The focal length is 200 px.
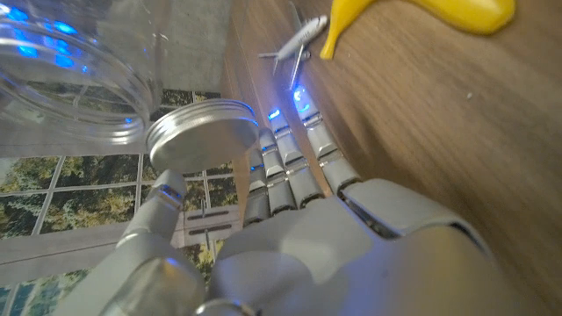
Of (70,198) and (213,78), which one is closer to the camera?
(70,198)

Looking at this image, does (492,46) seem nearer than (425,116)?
Yes

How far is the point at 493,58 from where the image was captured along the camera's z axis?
4.91 inches

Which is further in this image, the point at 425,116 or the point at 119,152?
the point at 119,152

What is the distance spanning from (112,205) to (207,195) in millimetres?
257

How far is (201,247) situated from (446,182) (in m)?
0.585

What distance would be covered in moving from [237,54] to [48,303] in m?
0.742

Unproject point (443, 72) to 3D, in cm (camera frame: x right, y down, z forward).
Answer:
(12.7, -6.3, 15.0)

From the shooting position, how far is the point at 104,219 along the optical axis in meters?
0.532

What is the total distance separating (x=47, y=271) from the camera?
0.436 metres

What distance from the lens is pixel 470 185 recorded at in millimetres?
136

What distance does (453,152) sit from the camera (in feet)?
0.475

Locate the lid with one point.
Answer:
(202,132)

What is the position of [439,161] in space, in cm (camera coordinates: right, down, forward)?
(12.6, -0.1, 15.3)

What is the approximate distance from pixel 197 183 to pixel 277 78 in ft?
1.500

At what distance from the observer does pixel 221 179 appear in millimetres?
730

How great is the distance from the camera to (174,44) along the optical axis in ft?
2.592

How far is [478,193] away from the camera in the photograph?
13.3 centimetres
